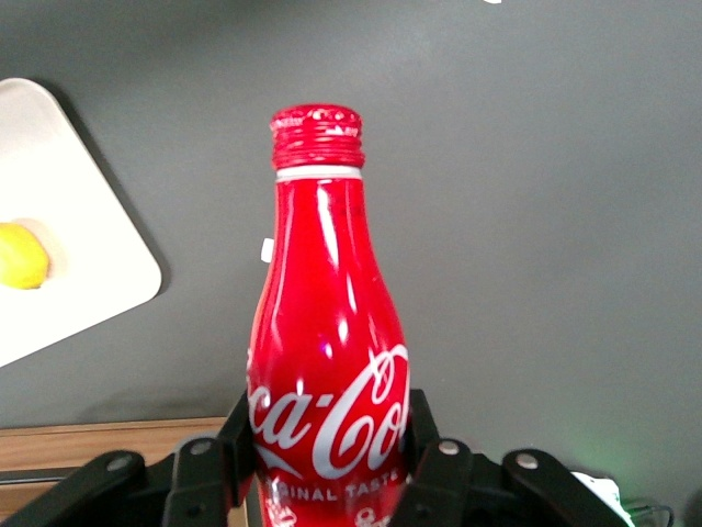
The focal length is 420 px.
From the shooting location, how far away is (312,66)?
45.7 centimetres

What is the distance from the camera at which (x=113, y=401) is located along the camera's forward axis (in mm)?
548

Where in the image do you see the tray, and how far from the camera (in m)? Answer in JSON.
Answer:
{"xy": [66, 220], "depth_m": 0.480}

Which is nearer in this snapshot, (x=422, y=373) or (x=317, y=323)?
(x=317, y=323)

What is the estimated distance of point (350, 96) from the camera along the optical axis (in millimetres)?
469

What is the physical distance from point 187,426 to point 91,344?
0.520ft

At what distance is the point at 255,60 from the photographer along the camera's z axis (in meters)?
0.45

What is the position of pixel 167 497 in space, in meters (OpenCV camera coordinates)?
(-0.036, 0.045, 0.080)

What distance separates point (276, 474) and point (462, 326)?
1.539 feet

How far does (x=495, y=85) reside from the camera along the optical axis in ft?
1.56

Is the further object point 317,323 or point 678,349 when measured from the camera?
point 678,349

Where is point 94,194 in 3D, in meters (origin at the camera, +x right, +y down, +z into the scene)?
(-0.296, -0.078, 0.474)

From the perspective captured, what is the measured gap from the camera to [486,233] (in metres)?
0.53

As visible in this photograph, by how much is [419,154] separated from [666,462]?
2.024ft

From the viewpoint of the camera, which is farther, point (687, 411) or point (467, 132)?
point (687, 411)

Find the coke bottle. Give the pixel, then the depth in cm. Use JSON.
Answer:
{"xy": [327, 351], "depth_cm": 11.1}

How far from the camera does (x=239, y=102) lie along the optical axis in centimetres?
46.2

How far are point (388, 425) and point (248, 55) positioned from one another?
0.45m

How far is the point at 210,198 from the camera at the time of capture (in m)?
0.49
